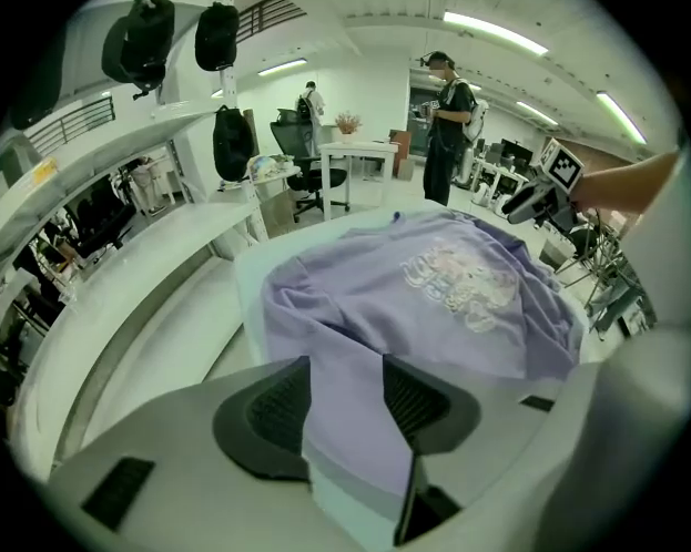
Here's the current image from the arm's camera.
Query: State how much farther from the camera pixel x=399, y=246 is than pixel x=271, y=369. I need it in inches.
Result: approx. 9.8 inches
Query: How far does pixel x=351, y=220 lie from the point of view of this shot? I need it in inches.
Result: approx. 15.5 inches
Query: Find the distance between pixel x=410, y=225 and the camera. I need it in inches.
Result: approx. 14.9 inches
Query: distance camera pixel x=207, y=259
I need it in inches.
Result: approx. 40.3 inches
